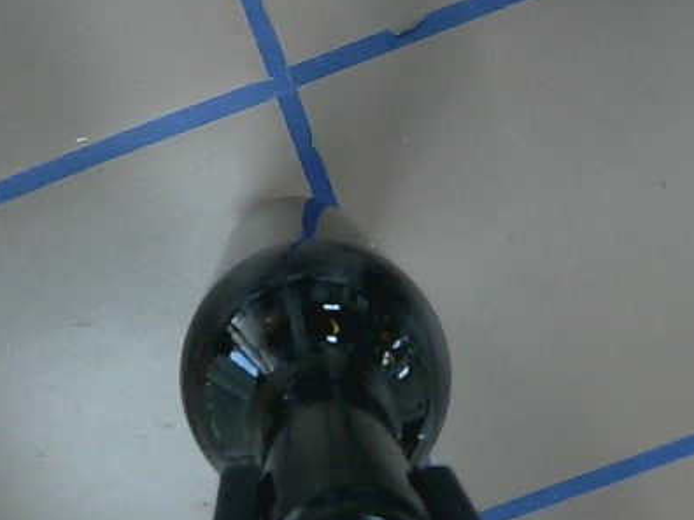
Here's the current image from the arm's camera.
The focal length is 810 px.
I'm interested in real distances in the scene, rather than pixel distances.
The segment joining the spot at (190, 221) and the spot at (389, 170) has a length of 97 millimeters.
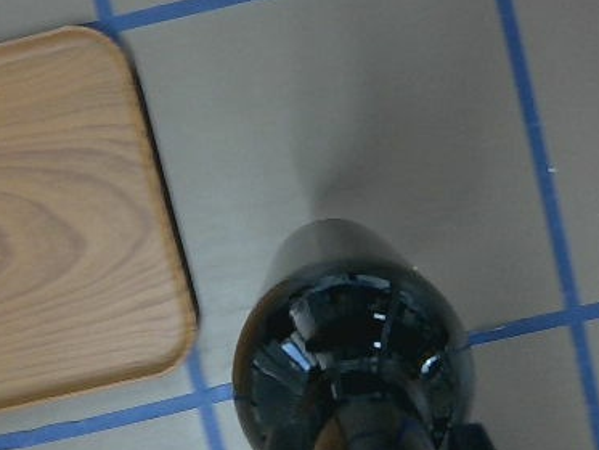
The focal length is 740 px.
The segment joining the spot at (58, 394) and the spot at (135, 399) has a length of 49 millimeters.
